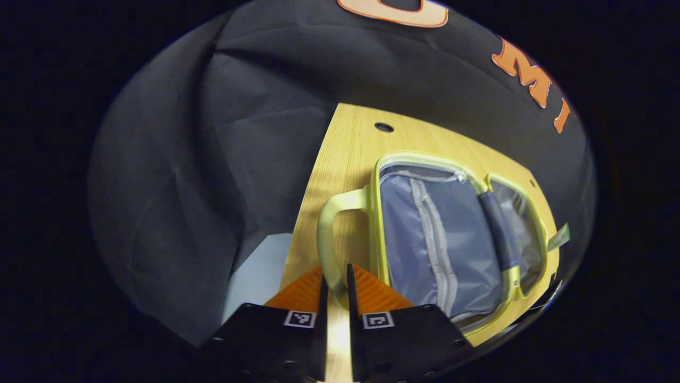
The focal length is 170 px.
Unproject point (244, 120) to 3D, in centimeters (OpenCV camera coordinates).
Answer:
(-29.2, -25.9, 41.6)

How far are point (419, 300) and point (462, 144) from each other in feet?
1.62

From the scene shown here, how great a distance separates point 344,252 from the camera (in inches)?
6.23

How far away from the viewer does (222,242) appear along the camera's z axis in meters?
0.57

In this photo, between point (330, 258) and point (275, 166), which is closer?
point (330, 258)

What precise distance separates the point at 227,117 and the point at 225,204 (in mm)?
359

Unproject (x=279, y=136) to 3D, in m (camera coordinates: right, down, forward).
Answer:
(-0.200, -0.218, 0.510)

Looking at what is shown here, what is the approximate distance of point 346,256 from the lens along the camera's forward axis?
15.6 centimetres

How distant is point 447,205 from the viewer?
0.640 ft

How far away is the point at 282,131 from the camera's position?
501 mm

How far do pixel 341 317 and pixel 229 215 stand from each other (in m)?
0.66

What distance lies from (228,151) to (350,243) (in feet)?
1.72

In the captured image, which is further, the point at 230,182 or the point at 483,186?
the point at 230,182

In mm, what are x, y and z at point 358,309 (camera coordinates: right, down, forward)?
(10, 70, 71)

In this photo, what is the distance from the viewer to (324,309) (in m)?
0.07

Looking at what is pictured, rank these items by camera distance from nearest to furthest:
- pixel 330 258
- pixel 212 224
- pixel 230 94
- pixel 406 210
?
pixel 330 258 → pixel 406 210 → pixel 230 94 → pixel 212 224

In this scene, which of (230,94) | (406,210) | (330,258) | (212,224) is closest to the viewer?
(330,258)

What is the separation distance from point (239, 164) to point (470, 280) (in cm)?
67.2

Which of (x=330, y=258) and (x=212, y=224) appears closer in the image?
(x=330, y=258)

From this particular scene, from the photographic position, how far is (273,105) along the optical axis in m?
0.43

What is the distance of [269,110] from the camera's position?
43.3cm

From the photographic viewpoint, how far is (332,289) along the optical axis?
104 millimetres

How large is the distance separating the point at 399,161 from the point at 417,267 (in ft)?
0.48
